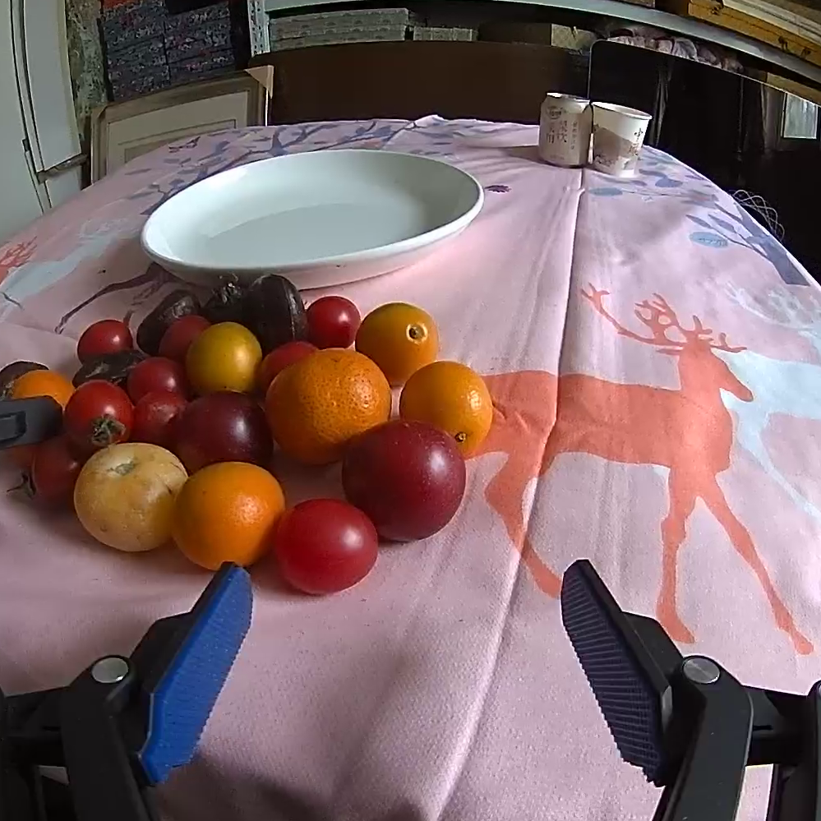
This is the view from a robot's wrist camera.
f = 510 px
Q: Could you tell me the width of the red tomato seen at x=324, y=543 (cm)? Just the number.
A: 3.2
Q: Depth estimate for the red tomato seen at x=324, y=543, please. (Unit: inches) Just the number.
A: 5.6
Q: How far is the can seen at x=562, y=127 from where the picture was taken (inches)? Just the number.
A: 19.9
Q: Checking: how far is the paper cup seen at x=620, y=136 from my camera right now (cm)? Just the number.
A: 48.0
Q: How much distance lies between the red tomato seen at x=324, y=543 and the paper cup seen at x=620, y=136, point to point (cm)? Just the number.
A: 57.8
